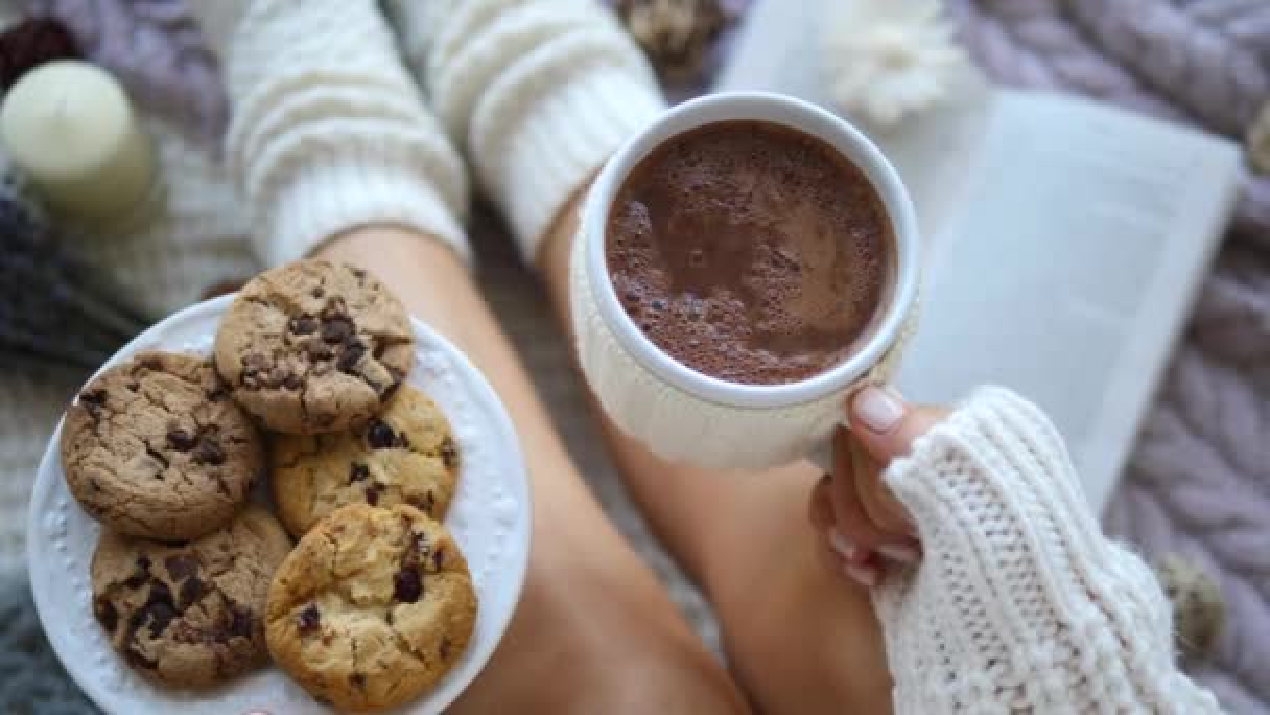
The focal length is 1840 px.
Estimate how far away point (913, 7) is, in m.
0.815
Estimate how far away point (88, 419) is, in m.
0.560
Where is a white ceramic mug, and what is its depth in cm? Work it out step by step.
Pixel: (704, 398)
Edges: (667, 456), (821, 109)
Size in pixels = √((821 - 667)² + (456 - 109)²) = 380 px
Actual size ≈ 10.8 cm
Distance from the camera = focal length · actual size / size in pixels = 1840 · 10.8 / 380 = 52.3 cm
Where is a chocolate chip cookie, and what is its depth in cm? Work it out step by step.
Pixel: (159, 448)
Edges: (65, 421), (257, 477)
Size in pixels = √((257 - 65)² + (477 - 421)²) = 200 px
Actual size ≈ 6.1 cm
Distance from the camera = focal length · actual size / size in pixels = 1840 · 6.1 / 200 = 56.1 cm
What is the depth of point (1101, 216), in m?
0.792
